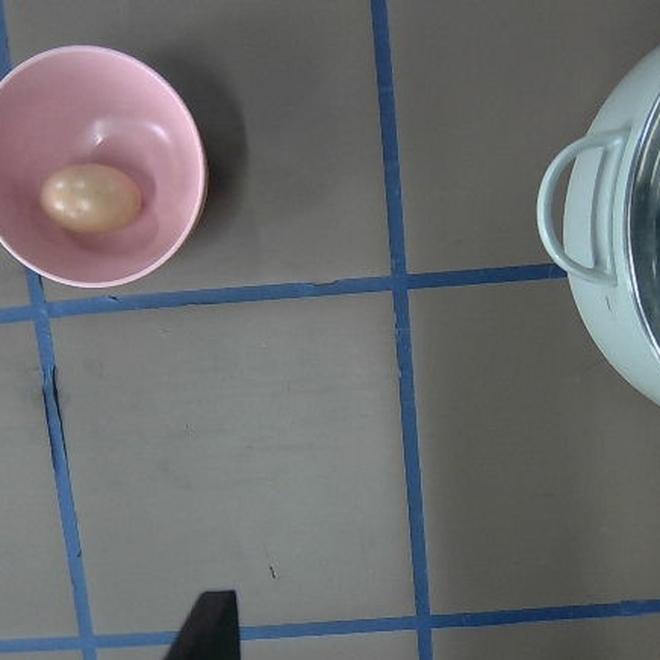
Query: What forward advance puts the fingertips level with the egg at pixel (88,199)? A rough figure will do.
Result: Roughly 27 centimeters.
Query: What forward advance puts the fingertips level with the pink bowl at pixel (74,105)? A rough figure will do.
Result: Roughly 28 centimeters.
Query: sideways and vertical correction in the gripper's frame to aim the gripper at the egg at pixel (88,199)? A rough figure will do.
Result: It's 19 centimeters left and 12 centimeters up.
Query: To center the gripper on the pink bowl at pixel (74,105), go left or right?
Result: Left, judging by the image.
